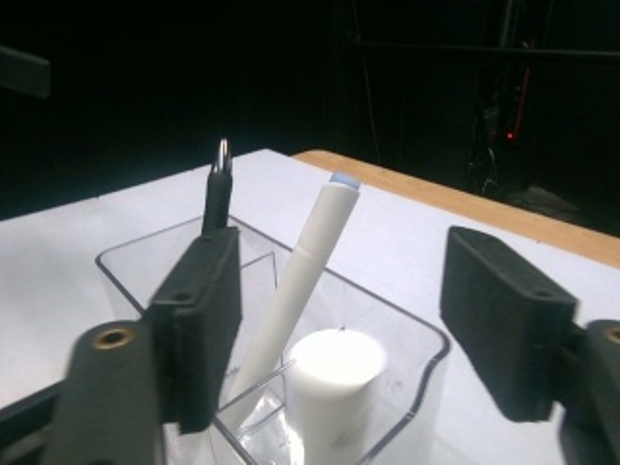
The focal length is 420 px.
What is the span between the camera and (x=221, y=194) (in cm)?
19.1

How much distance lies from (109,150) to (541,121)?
176.8 centimetres

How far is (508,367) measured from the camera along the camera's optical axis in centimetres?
7.3

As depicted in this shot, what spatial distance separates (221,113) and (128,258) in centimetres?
102.1

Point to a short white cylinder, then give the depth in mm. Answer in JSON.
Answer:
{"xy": [334, 382], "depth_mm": 152}

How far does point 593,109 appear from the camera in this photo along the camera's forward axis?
1.650 metres

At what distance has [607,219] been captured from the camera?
168.0 cm

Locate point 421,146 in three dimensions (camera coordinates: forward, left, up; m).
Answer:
(1.607, -0.421, 0.327)

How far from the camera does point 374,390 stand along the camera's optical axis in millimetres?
151

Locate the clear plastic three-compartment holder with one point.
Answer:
(415,372)

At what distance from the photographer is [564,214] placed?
194.0 centimetres

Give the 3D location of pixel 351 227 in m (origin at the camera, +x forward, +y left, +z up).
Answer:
(0.407, -0.040, 0.005)

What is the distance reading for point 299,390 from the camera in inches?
5.80

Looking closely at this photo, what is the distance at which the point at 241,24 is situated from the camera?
1127mm

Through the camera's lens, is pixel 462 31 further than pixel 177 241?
Yes

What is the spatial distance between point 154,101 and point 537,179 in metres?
1.692

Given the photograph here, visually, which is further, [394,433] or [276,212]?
[276,212]

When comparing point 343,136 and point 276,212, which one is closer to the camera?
point 276,212

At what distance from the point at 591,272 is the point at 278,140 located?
1.112 m
